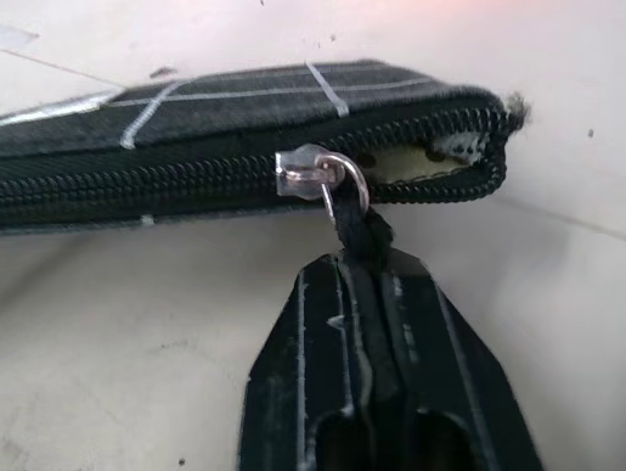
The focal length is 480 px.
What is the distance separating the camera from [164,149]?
83 millimetres

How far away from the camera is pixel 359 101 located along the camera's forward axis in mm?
89

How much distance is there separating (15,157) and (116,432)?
7.6cm

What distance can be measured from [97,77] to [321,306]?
238 mm

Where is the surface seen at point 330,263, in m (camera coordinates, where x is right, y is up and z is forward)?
(0.003, -0.005, 0.080)

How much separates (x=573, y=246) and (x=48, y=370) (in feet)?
0.51

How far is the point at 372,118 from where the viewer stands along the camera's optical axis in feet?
0.27

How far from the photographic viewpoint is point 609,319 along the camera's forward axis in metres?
0.12

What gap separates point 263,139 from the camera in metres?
0.08

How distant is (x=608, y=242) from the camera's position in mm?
138

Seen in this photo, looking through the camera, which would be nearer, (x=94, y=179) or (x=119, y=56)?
(x=94, y=179)

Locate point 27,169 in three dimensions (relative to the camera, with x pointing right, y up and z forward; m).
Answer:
(-0.052, 0.012, 0.086)

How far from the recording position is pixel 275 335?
7.0 centimetres

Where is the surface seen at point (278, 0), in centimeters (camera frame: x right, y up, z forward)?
(-2.0, 13.7, 27.2)

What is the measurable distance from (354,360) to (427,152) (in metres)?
0.04

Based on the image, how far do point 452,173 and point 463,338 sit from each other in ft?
0.12

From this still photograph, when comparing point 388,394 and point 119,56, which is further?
point 119,56

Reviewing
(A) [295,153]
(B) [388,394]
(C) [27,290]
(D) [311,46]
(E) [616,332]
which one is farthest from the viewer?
(D) [311,46]

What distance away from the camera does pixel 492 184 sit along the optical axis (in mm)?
90

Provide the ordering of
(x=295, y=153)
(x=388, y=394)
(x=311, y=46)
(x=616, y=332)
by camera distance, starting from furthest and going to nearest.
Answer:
(x=311, y=46), (x=616, y=332), (x=295, y=153), (x=388, y=394)

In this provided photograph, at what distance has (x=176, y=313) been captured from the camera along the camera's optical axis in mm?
140

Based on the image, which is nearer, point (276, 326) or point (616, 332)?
point (276, 326)
